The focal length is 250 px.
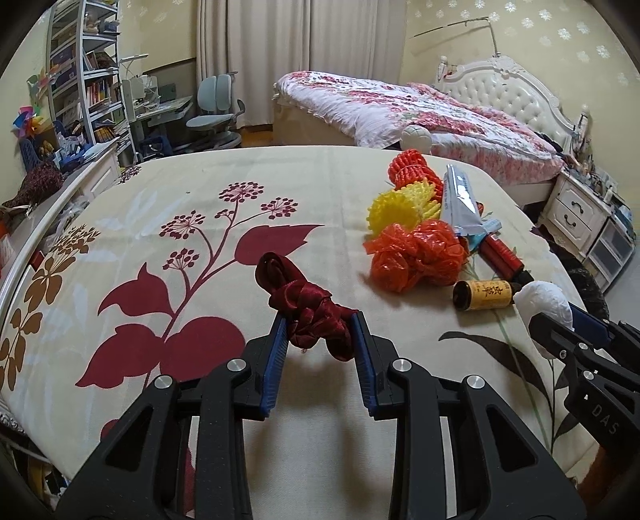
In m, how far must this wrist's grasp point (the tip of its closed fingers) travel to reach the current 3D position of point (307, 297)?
0.028

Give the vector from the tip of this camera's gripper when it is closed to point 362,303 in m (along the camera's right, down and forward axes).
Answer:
(0.030, -0.002, 0.044)

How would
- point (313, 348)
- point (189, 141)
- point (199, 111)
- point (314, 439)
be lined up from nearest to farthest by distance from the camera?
point (314, 439) → point (313, 348) → point (199, 111) → point (189, 141)

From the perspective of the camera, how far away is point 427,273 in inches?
6.66

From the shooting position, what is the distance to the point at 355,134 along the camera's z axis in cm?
67.8

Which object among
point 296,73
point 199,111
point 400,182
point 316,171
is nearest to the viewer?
point 400,182

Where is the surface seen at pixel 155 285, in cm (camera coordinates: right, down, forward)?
(-14.1, 2.3, 17.6)

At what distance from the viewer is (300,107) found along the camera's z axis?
44.95 inches

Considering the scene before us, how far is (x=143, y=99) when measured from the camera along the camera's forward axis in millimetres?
1363

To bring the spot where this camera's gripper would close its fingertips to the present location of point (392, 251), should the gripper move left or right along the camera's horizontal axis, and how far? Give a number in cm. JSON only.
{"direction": "right", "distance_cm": 5.2}

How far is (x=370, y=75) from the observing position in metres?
2.441

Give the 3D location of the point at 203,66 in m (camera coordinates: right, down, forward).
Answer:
(-1.200, -1.965, 1.740)

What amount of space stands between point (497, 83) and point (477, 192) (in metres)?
2.492

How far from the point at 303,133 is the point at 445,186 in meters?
1.451

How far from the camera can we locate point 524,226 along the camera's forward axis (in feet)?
0.892

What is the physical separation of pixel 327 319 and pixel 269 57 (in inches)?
114.67

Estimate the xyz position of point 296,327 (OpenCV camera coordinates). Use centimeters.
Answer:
(-1.1, 3.1, 10.7)

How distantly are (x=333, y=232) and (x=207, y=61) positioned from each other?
2.753 m

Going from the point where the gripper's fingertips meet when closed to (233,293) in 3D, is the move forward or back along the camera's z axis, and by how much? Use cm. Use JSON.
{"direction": "forward", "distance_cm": 4.6}

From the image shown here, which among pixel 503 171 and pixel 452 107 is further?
pixel 452 107

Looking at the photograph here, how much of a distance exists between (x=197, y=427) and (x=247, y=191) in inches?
10.15

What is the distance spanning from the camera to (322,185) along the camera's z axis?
0.298 metres

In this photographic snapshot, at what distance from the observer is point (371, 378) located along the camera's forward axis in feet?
0.231

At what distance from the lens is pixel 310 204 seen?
0.266 metres

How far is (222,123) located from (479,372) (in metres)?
2.359

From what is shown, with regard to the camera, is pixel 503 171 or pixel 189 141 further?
pixel 189 141

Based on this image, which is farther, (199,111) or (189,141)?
(189,141)
